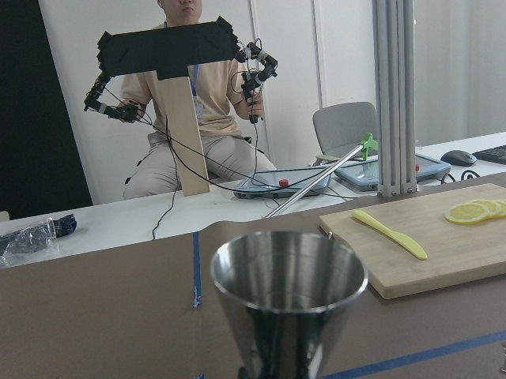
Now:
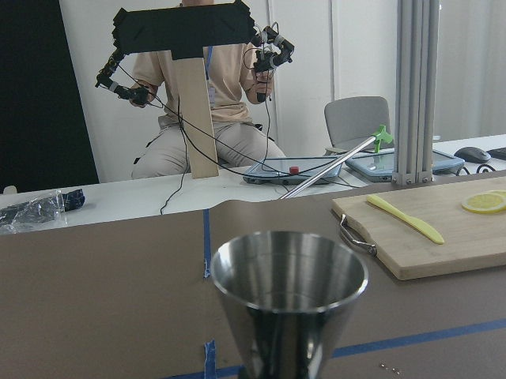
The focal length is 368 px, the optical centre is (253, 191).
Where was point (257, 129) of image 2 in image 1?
[246, 141]
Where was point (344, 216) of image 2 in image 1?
[331, 234]
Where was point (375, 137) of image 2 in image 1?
[363, 146]
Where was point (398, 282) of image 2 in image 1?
[384, 301]
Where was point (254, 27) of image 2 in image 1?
[238, 43]
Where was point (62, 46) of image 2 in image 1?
[49, 68]
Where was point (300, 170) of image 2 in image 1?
[289, 183]
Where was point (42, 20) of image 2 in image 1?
[27, 45]
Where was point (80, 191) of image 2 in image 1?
[71, 216]
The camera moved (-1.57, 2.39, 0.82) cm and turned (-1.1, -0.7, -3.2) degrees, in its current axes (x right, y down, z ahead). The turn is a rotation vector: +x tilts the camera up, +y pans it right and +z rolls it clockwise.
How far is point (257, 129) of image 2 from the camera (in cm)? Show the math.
Match in image 1: (246, 141)
Lens distortion: small
Without the rotation = (246, 141) rotated by (1.1, 0.7, 3.2) degrees = (253, 134)
Disparity in y = 134 − 129 = 5 px, too small to triangulate
Depth by eye ≈ 165.7 cm
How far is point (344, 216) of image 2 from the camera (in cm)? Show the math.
Match in image 1: (331, 234)
Lens distortion: small
Without the rotation = (331, 234) rotated by (1.1, 0.7, 3.2) degrees = (333, 231)
Disparity in y = 231 − 216 = 15 px
Pixels from centre = 231 − 191 = 40 px
Depth = (focal length × move down − pixels from centre × move ahead) / disparity = (368 × 2.39 − 40 × 0.82) / 15 = (879.52 − 32.8) / 15 = 846.72 / 15 = 56.4 cm
